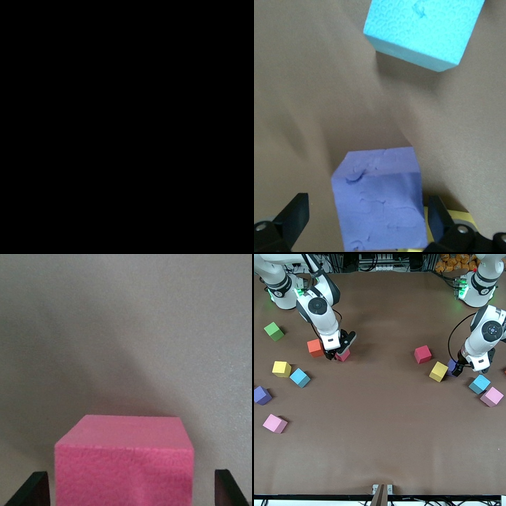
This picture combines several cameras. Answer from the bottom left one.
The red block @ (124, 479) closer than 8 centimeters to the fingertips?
yes
